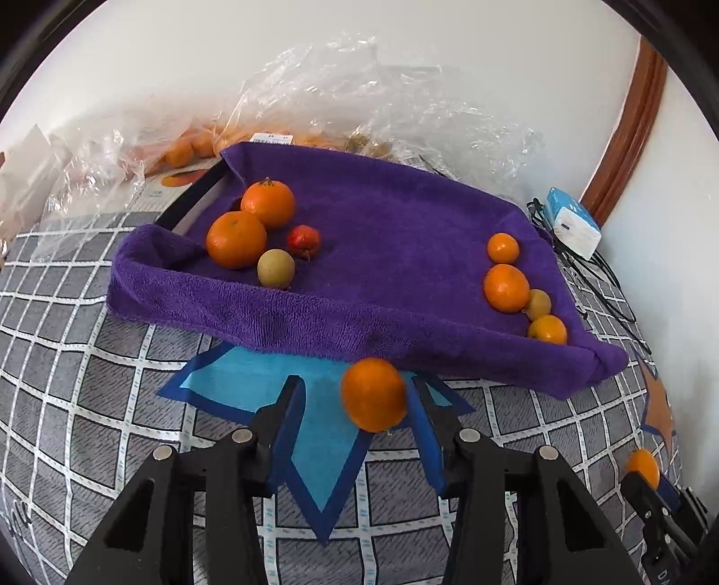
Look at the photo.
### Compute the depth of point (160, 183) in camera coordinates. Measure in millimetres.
It's roughly 234mm from the lens.

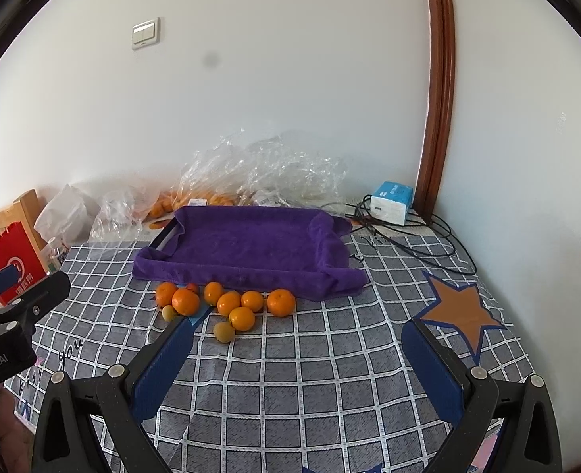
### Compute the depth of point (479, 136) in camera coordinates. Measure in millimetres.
It's roughly 411mm from the lens.

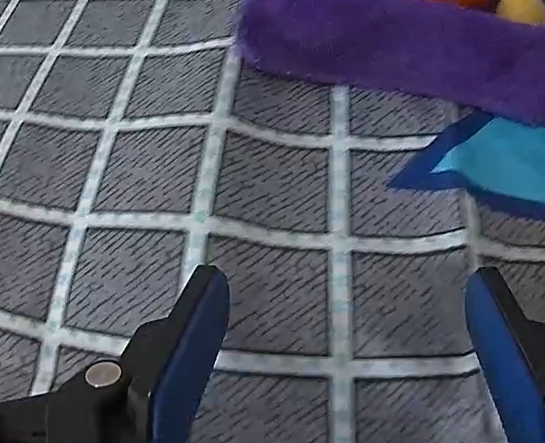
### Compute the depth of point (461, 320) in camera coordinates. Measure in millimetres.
It's roughly 133mm from the lens.

